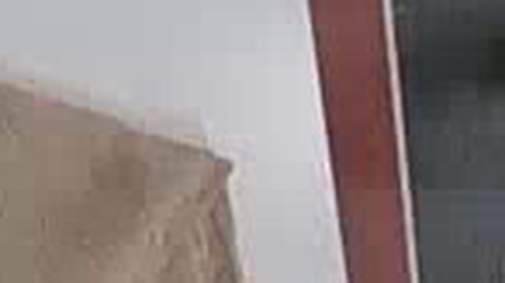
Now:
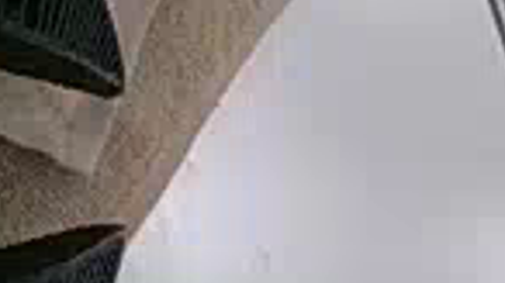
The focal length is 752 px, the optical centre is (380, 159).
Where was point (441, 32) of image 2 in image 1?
out of view
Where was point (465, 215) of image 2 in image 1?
out of view
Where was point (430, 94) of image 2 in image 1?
out of view
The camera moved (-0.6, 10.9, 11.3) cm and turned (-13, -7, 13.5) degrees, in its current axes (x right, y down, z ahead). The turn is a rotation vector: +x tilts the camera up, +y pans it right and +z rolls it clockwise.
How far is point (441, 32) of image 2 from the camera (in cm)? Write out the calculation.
Match in image 1: out of view, so can't triangulate
Depth by eye ≈ 49.1 cm
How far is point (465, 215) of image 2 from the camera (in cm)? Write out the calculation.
Match in image 1: out of view, so can't triangulate
Depth by eye ≈ 50.4 cm
